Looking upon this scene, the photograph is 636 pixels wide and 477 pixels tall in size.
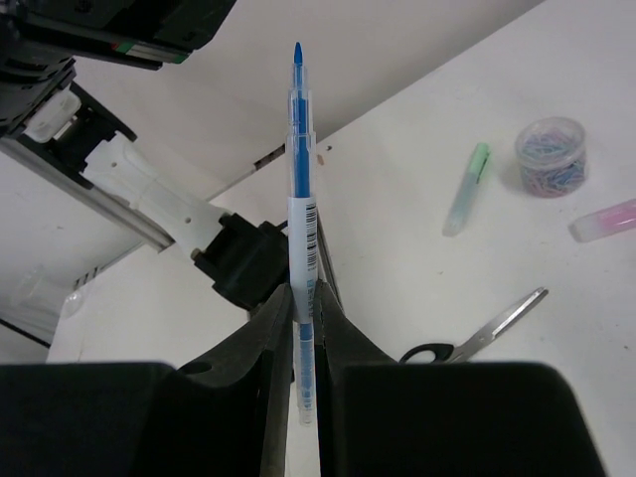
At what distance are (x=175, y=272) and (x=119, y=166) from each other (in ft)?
0.935

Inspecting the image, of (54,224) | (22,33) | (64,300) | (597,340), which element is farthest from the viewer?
(64,300)

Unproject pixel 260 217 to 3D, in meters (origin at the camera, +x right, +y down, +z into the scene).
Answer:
(-0.094, -0.038, 0.624)

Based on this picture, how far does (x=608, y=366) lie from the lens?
0.294 meters

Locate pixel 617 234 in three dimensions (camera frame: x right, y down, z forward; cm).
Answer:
(26.0, -0.6, 33.9)

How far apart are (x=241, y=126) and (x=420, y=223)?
0.364 metres

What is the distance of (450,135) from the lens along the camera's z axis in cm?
50.5

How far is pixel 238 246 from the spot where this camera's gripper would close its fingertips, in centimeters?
24.4

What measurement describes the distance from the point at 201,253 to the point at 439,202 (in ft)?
0.895

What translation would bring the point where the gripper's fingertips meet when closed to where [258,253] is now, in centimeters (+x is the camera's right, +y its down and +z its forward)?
(-5.3, -0.7, 22.8)

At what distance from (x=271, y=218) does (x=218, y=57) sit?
24.8 centimetres

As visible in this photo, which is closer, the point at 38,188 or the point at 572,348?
the point at 572,348

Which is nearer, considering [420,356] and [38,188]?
[420,356]

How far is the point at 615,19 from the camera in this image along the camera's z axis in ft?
1.520

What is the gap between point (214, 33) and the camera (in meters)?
0.139

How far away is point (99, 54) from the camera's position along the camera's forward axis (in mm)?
133

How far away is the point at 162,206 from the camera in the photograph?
0.409 m

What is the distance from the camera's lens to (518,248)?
380 millimetres

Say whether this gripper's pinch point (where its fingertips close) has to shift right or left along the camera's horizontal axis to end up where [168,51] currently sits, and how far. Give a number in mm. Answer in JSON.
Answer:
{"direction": "left", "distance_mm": 50}

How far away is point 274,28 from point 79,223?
0.527 meters

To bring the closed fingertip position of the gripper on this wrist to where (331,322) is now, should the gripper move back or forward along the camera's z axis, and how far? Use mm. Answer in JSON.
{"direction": "back", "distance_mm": 48}

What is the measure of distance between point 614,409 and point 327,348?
0.992 feet

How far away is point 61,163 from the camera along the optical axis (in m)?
0.436

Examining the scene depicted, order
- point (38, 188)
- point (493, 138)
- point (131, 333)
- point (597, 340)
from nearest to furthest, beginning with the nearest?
point (597, 340) < point (493, 138) < point (131, 333) < point (38, 188)

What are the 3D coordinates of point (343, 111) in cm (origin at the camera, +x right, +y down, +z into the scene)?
(4.0, -21.9, 66.4)

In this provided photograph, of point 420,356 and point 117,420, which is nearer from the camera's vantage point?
point 117,420

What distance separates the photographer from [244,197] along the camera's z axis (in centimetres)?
67.8
